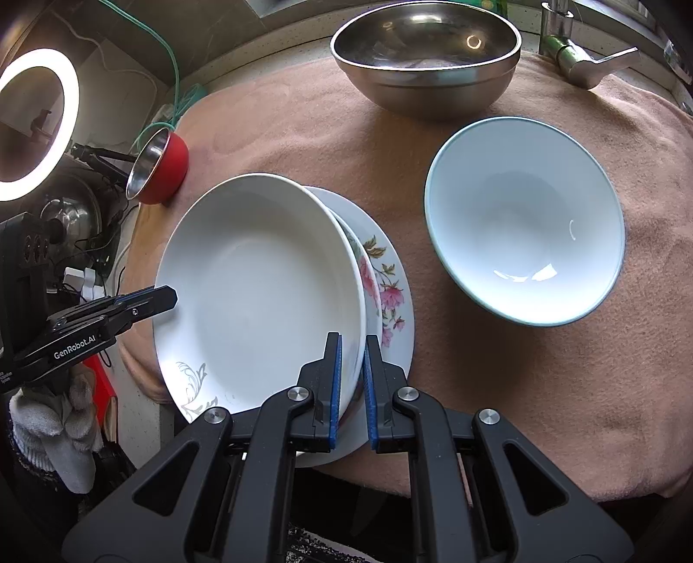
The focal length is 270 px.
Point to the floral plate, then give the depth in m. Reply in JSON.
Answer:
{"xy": [390, 295], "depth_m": 0.146}

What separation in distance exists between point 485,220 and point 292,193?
0.373ft

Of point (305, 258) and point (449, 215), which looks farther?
point (305, 258)

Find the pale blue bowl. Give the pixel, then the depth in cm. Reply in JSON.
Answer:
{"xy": [524, 220], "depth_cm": 13.3}

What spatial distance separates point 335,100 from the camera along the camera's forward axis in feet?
0.746

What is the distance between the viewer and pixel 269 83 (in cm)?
28.4

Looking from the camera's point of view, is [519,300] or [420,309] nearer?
[519,300]

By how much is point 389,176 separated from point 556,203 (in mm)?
118

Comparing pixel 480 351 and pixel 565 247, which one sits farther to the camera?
pixel 480 351

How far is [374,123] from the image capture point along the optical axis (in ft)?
0.660

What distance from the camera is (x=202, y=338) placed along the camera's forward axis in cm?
18.2

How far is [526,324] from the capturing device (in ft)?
0.296

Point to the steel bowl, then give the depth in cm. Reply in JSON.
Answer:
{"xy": [426, 56], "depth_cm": 16.2}

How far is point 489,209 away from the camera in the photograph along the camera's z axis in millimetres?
139

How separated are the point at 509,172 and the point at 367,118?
134mm

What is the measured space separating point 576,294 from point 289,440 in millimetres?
133

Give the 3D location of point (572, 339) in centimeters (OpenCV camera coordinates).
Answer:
(14.3, 4.2, 12.1)

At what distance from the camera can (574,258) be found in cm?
10.4

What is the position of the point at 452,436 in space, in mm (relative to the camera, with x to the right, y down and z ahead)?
(31, 48, 63)

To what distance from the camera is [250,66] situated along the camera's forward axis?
0.387 metres
